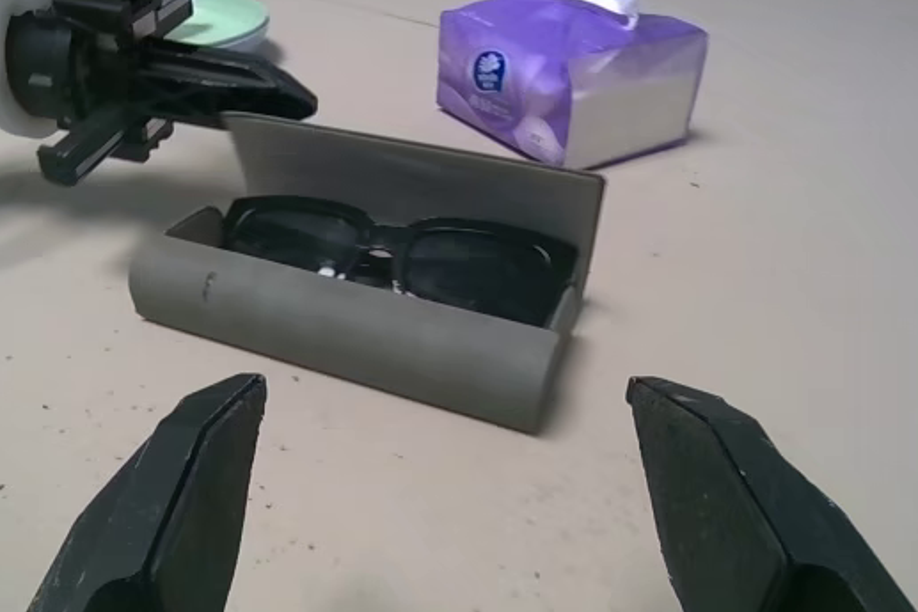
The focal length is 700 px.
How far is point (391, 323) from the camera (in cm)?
21.8
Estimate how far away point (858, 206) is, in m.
0.342
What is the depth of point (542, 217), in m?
0.258
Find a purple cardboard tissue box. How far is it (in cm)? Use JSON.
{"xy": [574, 86], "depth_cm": 33.8}
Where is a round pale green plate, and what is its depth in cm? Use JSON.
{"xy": [228, 18], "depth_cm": 55.4}
